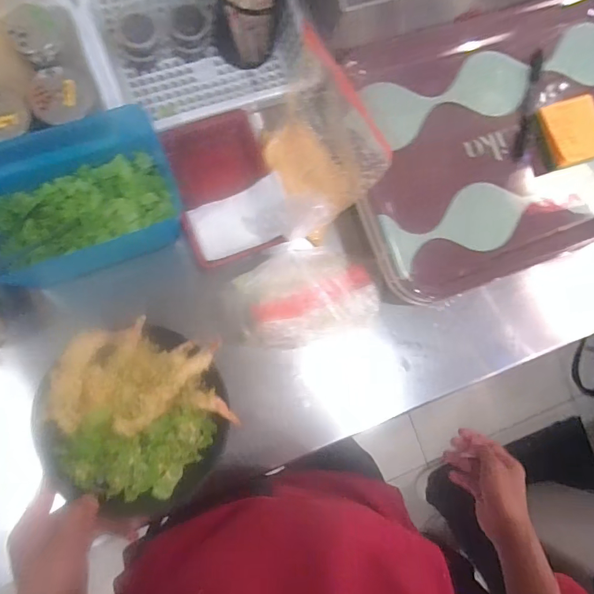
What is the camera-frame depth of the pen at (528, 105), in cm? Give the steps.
Opposite edges: (539, 49), (516, 162)
True size parallel to the image plane ≈ 14.7 cm
Apparent size = √((539 − 516)² + (162 − 49)²) = 115 px
Focal length ≈ 420 px
Depth = focal length × true size / apparent size = 420 × 14.7 / 115 = 53.7 cm
